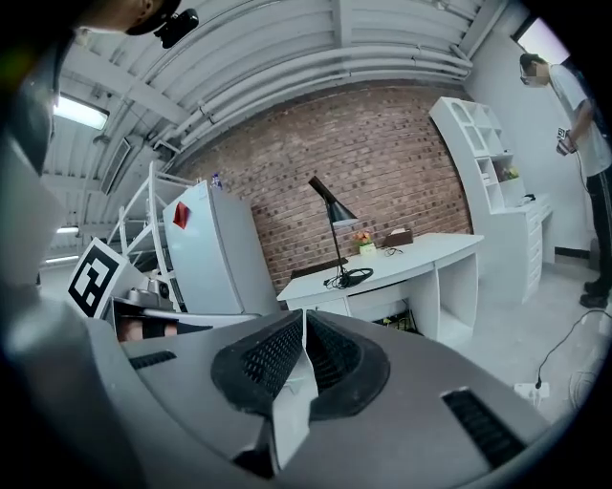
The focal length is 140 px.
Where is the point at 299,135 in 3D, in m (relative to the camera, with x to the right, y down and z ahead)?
(-0.067, -1.027, 1.190)

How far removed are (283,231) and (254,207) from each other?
1.219 ft

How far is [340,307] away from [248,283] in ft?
2.026

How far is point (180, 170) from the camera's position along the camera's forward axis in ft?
4.805

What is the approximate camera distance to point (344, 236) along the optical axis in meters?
1.203

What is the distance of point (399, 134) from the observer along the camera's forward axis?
1033 mm

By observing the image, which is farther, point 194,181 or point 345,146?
point 194,181

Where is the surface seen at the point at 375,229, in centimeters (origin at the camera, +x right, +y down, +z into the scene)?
(58.2, -10.9, 115.5)

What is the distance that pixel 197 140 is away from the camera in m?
1.297

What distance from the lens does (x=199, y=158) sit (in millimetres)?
1396

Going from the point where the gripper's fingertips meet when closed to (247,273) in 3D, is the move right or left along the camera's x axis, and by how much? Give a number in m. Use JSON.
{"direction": "left", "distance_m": 0.404}

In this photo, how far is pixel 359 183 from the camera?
1.148m

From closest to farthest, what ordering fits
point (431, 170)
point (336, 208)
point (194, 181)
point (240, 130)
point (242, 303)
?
point (336, 208) → point (242, 303) → point (431, 170) → point (240, 130) → point (194, 181)

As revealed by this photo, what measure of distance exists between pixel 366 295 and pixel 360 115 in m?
1.660

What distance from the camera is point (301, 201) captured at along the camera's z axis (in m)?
1.240

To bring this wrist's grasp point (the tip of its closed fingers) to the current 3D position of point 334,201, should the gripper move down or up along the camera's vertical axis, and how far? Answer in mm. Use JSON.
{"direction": "up", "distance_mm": 239}

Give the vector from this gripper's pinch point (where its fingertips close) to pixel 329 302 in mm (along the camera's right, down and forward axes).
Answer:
(125, 259, 608)

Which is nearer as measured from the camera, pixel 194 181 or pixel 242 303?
pixel 242 303

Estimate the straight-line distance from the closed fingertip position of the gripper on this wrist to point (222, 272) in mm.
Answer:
799

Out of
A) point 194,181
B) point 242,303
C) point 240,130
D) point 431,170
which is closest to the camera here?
point 242,303

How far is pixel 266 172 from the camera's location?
1.269 metres

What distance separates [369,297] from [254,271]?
3.025 feet

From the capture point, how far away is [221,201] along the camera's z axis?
84.6cm

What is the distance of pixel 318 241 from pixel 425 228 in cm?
97.0

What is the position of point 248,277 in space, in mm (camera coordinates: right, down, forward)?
(-403, 241, 937)

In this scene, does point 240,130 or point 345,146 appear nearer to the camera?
point 345,146

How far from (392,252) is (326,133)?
118.7 centimetres
